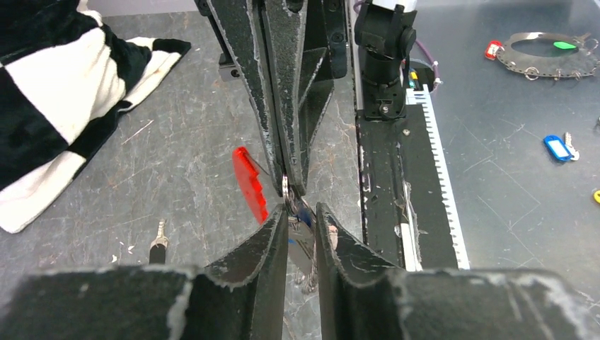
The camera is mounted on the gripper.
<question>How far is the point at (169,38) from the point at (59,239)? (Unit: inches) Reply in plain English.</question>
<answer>The distance from the point at (169,38) to the point at (59,239) is 18.5 in.</answer>
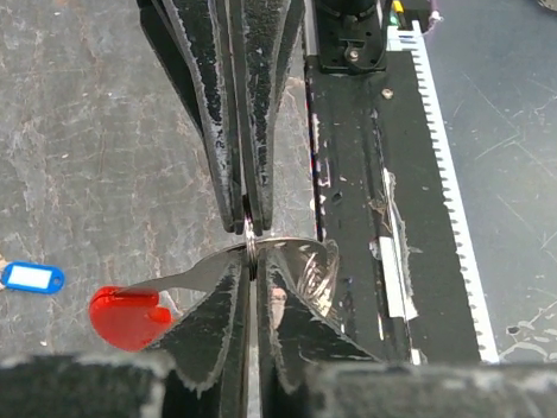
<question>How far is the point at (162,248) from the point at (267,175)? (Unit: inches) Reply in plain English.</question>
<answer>The distance from the point at (162,248) to the point at (267,175) is 12.4 in.</answer>
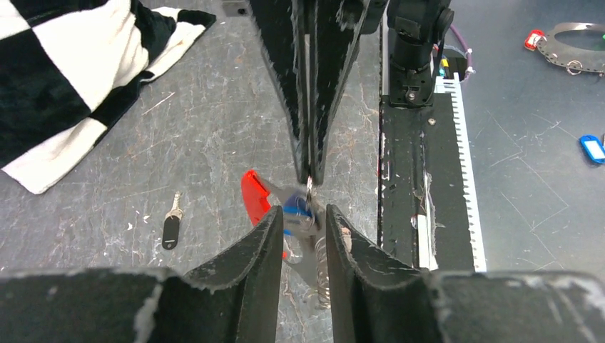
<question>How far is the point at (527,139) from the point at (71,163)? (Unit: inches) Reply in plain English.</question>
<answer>The distance from the point at (527,139) to the point at (71,163) is 27.9 in.</answer>
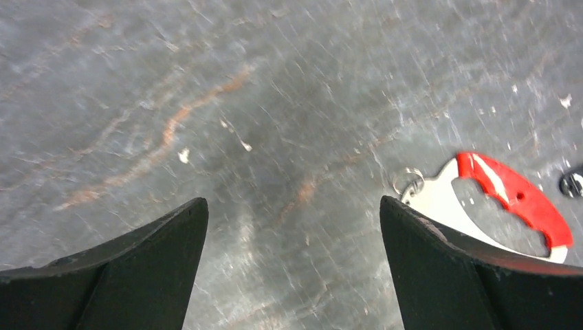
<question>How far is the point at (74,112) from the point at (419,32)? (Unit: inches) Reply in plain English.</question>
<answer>The distance from the point at (74,112) to the point at (419,32) is 10.8 in.</answer>
